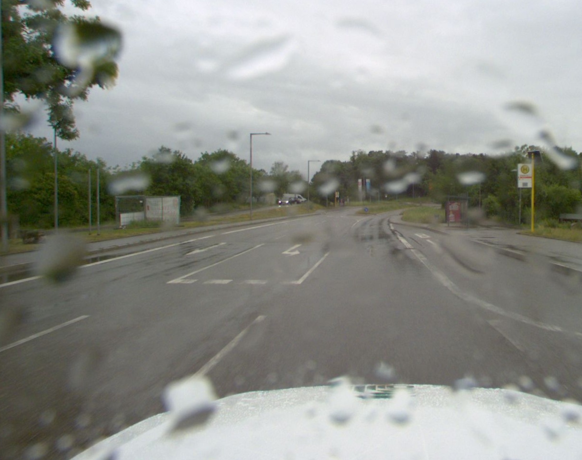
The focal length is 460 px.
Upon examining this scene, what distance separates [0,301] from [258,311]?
4.32 meters

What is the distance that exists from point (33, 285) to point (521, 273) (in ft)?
31.3

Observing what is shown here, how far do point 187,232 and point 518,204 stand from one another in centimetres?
2646

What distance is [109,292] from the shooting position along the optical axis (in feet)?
28.3

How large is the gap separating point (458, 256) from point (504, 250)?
1995 millimetres

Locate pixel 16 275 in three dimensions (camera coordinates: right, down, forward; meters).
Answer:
(-5.70, 0.93, 11.16)

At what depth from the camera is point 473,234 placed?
19.4 m

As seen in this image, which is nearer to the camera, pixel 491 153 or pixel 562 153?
pixel 491 153

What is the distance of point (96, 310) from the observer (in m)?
7.22

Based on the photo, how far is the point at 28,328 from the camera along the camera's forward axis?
6392 mm

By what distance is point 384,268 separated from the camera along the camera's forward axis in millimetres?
10936

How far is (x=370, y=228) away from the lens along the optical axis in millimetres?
69309

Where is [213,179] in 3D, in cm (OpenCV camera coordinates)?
(-902, -630, 5999)

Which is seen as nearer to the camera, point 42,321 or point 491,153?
point 42,321

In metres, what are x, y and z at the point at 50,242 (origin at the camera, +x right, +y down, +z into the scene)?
(-7.85, 0.37, 17.36)

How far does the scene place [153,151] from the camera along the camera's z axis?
155 ft

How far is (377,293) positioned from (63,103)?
775 inches

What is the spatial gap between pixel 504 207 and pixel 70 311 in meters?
42.6

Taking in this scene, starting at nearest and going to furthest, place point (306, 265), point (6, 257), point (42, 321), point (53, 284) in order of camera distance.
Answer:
point (42, 321)
point (53, 284)
point (306, 265)
point (6, 257)

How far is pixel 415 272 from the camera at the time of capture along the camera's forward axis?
32.9ft

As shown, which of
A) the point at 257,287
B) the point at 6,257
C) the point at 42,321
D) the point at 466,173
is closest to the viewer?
the point at 42,321

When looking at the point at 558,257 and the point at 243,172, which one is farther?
the point at 243,172

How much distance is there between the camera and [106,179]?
40892 mm
